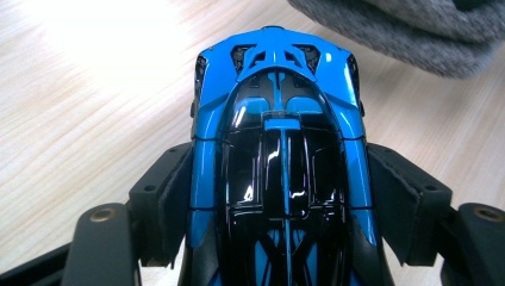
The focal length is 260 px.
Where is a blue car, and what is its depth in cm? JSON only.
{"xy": [282, 230], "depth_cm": 6.5}
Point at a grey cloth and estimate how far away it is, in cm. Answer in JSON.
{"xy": [441, 35], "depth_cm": 15.4}
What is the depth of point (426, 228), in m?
0.062
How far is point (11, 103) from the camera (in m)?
0.207
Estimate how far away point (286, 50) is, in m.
0.099
